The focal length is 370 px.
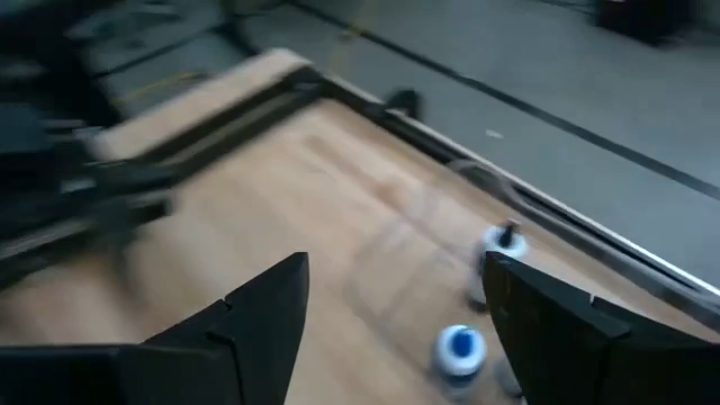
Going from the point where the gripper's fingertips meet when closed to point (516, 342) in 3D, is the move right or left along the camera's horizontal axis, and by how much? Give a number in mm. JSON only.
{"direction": "right", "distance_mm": 25}

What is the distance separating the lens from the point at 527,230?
0.393 metres

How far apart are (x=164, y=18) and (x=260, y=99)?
2.814 meters

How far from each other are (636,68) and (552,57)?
45.1 centimetres

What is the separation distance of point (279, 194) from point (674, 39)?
2.865 metres

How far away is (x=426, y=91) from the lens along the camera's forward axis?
204.9cm

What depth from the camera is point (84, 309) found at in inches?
14.33

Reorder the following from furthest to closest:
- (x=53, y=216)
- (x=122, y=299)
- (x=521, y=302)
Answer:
(x=122, y=299) → (x=53, y=216) → (x=521, y=302)

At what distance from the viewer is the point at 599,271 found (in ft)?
1.174

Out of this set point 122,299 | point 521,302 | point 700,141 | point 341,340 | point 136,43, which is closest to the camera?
point 521,302

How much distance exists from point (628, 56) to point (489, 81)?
2.891 feet

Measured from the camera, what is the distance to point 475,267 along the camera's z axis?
14.56 inches

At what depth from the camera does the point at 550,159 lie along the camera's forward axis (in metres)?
1.682

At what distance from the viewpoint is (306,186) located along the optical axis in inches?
17.84

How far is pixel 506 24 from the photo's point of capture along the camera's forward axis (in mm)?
2481

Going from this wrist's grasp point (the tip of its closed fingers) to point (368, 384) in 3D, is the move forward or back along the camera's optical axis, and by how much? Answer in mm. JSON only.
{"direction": "forward", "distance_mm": 198}

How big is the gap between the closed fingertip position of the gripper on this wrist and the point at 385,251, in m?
0.281

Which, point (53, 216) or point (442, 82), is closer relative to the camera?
point (53, 216)

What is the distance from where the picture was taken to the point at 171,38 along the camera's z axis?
2.490m

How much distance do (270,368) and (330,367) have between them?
10.51 inches

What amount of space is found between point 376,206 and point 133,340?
277 millimetres

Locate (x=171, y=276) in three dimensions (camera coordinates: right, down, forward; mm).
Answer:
(-207, 77, 383)

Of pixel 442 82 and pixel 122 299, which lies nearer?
pixel 122 299

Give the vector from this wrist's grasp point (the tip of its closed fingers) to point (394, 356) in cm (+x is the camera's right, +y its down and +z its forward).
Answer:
(1.4, 11.6, 21.2)

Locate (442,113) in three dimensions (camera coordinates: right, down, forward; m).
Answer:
(0.400, -0.479, 1.924)

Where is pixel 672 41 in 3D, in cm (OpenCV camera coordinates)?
(188.5, -100.6, 223.1)
